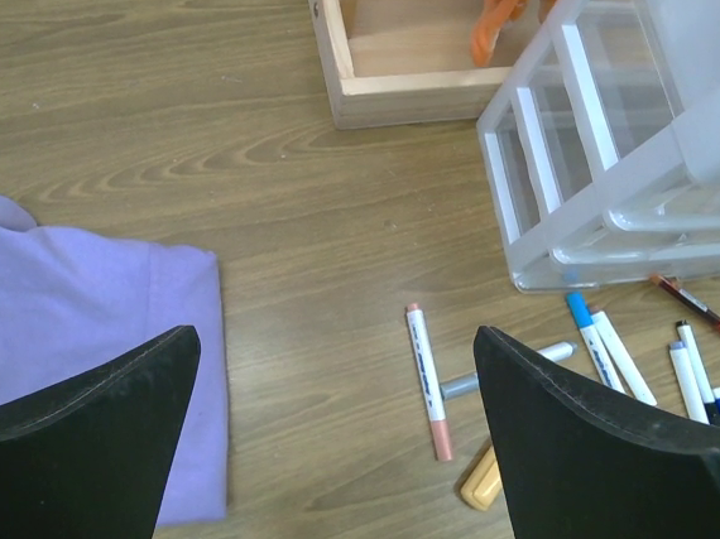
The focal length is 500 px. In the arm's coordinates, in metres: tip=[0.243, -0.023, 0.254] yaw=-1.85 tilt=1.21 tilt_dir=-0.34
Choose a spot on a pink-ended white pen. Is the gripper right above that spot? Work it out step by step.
Pink-ended white pen: at (418, 332)
Going straight down, the gripper lands at: (301, 402)
Offset right in the picture ≈ 0.091 m
Offset up in the picture ≈ 0.053 m
Picture right, in the arm's axes = (cos(yaw), sin(yaw)) = (cos(-1.85), sin(-1.85)) = (-0.276, -0.961)
Picture up, in the arm's axes = (-sin(yaw), cos(yaw)) = (0.961, -0.276)
Move = offset right × picture right + offset up × picture up = 0.091 × (-0.276, -0.961) + 0.053 × (0.961, -0.276) = (0.026, -0.102) m
Goal = tip + move = (0.243, -0.023) + (0.026, -0.102) = (0.269, -0.125) m
Distance to move = √(0.026² + (-0.102)²) = 0.105 m
Lined up (within 0.02 m)? 0.105 ≥ 0.02, so no
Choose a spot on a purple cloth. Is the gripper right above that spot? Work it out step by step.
Purple cloth: at (51, 301)
Going straight down, the gripper lands at: (301, 402)
Offset right in the picture ≈ -0.172 m
Offset up in the picture ≈ 0.062 m
Picture right, in the arm's axes = (cos(yaw), sin(yaw)) = (cos(-1.85), sin(-1.85)) = (-0.276, -0.961)
Picture up, in the arm's axes = (-sin(yaw), cos(yaw)) = (0.961, -0.276)
Move = offset right × picture right + offset up × picture up = -0.172 × (-0.276, -0.961) + 0.062 × (0.961, -0.276) = (0.107, 0.148) m
Goal = tip + move = (0.243, -0.023) + (0.107, 0.148) = (0.350, 0.125) m
Distance to move = √(0.107² + 0.148²) = 0.183 m
Lined up (within 0.02 m)? 0.183 ≥ 0.02, so no
